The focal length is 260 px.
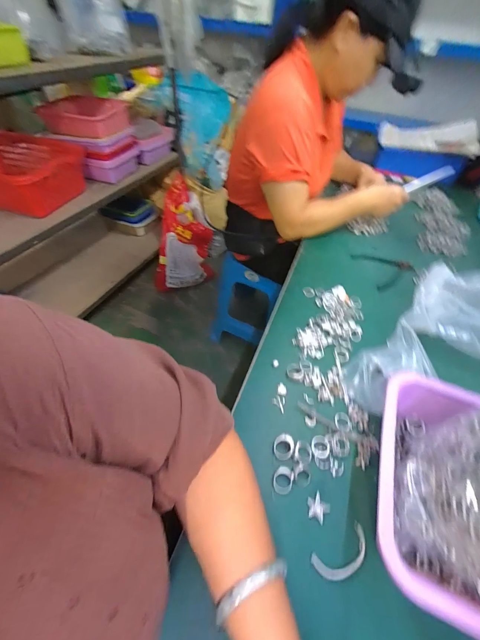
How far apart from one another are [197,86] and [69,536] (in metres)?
1.716

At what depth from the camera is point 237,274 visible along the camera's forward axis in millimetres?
1008

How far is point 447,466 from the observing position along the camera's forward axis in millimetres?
253

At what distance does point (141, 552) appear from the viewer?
19.2cm

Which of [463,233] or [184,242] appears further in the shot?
[184,242]

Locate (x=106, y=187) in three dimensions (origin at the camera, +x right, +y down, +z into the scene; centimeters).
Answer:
(-54.5, -54.0, 107.9)

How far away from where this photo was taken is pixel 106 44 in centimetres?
82.0

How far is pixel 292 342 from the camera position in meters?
0.455

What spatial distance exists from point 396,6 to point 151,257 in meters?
1.315

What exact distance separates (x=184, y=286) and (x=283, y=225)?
964mm

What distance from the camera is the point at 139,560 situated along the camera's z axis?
0.188m

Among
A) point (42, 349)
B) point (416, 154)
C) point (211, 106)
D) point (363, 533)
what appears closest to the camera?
point (42, 349)

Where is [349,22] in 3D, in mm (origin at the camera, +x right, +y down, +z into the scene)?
(205, -559, 497)

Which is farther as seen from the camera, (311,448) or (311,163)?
(311,163)

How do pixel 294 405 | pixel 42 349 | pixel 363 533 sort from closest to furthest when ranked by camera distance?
1. pixel 42 349
2. pixel 363 533
3. pixel 294 405

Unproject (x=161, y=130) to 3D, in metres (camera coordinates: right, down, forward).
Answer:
(-0.353, -0.855, 1.190)

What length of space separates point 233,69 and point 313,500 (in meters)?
2.856

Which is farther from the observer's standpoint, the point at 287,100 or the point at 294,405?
the point at 287,100

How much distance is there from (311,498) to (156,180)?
158.0 centimetres

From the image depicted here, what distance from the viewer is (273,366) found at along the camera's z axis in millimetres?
422

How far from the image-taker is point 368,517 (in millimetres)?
311

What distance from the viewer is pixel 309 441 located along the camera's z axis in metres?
0.353

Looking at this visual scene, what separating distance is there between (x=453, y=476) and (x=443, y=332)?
28.0 centimetres
